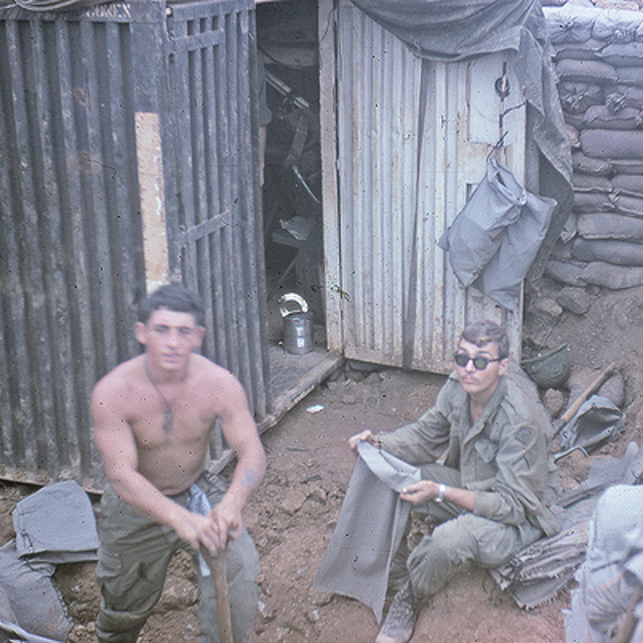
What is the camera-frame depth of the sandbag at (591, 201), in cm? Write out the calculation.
Edge pixels: (573, 202), (613, 204)
Physical size across the line of sight ≈ 30.5 cm
Apparent size = √((613 - 573)² + (204 - 202)²) = 40 px
Focal length ≈ 900 px
Distance = focal length × physical size / apparent size = 900 × 30.5 / 40 = 686.2 cm
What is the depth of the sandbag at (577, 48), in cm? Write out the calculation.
Edge pixels: (554, 47), (604, 47)
Physical size across the line of sight ≈ 36.7 cm
Apparent size = 604 - 554 = 50 px
Distance = focal length × physical size / apparent size = 900 × 36.7 / 50 = 660.6 cm
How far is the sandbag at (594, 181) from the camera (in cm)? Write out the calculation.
Edge pixels: (572, 182), (611, 185)
Physical size across the line of sight ≈ 29.5 cm
Apparent size = √((611 - 572)² + (185 - 182)²) = 39 px
Distance = focal length × physical size / apparent size = 900 × 29.5 / 39 = 680.8 cm
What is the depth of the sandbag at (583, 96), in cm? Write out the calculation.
Edge pixels: (559, 98), (603, 98)
Physical size across the line of sight ≈ 33.2 cm
Apparent size = 603 - 559 = 44 px
Distance = focal length × physical size / apparent size = 900 × 33.2 / 44 = 679.1 cm
